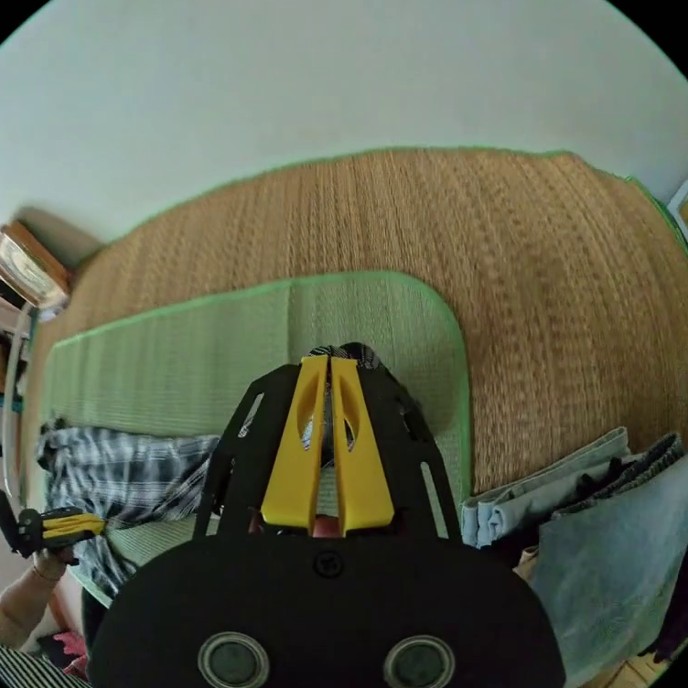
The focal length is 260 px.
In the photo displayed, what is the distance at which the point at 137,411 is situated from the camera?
363mm

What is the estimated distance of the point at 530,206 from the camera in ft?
1.11

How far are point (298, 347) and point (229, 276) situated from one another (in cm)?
18.7

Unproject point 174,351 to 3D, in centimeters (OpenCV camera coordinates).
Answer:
(-28.6, 0.8, 37.7)

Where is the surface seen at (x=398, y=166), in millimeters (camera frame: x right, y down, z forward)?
(101, -323, 403)

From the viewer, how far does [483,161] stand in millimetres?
380

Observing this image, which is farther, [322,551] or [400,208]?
[400,208]

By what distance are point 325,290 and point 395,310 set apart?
100 mm

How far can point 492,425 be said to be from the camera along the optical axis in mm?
268

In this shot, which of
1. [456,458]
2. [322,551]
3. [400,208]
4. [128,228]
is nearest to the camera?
[322,551]

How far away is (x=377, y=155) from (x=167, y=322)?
498 millimetres

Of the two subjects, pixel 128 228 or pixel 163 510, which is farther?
pixel 128 228

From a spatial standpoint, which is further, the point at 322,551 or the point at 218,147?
the point at 218,147

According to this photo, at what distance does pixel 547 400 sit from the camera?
26.1 centimetres

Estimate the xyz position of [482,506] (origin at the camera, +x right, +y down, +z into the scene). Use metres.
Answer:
(0.153, 0.171, 0.220)

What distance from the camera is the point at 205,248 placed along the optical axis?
42.9cm

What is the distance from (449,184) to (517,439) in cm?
40.0

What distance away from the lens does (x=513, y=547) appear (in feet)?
0.55

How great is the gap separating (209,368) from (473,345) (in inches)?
14.59

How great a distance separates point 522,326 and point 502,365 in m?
0.06

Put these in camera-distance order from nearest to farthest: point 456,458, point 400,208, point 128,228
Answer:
point 456,458 < point 400,208 < point 128,228

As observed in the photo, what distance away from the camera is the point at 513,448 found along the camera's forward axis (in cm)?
25.4

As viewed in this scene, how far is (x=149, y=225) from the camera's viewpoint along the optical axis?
51.2 centimetres
